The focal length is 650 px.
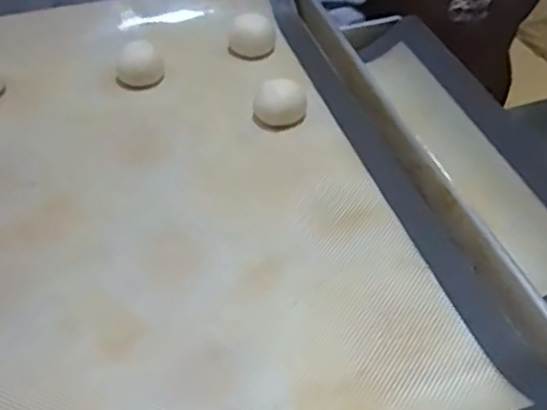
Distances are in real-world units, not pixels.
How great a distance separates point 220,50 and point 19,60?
18.1 centimetres

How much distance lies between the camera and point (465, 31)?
3.240ft

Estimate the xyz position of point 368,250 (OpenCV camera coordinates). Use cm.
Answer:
(6.5, 3.2, 44.5)

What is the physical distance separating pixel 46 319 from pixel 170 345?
0.081m

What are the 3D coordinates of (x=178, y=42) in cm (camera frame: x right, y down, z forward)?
(-8.7, -14.7, 62.2)

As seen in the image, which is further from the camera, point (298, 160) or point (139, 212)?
point (298, 160)

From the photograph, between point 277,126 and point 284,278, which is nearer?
point 284,278

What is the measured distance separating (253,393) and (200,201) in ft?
0.561

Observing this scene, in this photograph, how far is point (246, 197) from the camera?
491 millimetres

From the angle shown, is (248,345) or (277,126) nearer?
(248,345)

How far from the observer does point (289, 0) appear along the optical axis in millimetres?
675

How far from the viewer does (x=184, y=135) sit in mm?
544

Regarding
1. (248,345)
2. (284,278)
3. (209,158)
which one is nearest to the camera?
(248,345)

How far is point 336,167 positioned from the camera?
0.510 m

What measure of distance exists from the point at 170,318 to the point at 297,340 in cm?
8.2

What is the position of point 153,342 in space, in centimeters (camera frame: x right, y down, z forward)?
(-7.4, 8.6, 39.7)

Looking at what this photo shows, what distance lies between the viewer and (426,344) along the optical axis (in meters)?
0.382

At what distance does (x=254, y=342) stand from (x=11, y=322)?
15.4 cm

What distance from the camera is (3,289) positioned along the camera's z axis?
1.397ft

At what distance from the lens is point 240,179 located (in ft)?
1.661

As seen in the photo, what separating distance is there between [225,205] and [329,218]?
0.077m

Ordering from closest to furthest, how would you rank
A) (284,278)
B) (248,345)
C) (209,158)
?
1. (248,345)
2. (284,278)
3. (209,158)

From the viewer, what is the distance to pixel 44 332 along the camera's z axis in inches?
15.65
